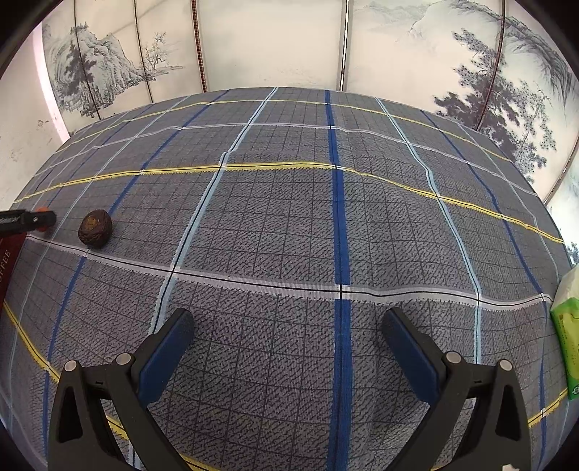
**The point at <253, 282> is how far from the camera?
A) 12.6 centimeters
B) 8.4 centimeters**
A

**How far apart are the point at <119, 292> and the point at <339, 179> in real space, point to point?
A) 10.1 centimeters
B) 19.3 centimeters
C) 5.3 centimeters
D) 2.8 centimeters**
B

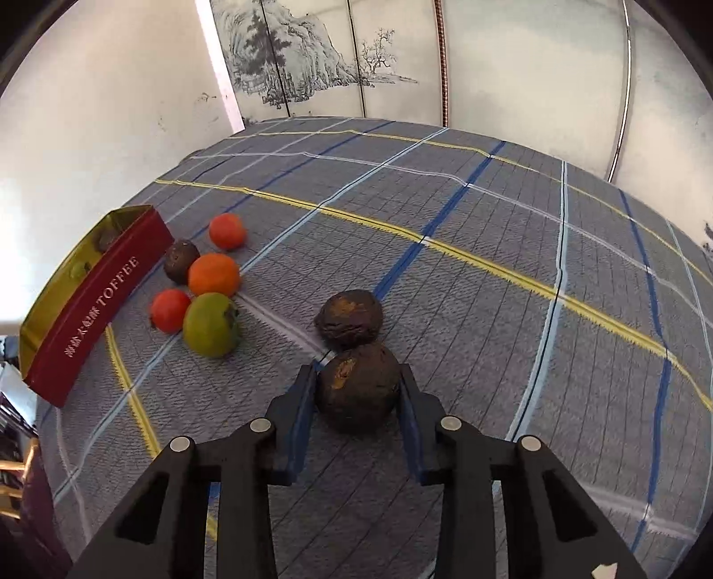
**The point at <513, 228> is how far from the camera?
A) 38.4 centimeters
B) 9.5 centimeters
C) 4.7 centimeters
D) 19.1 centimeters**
D

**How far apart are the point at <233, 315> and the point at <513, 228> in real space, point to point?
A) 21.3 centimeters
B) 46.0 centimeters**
A

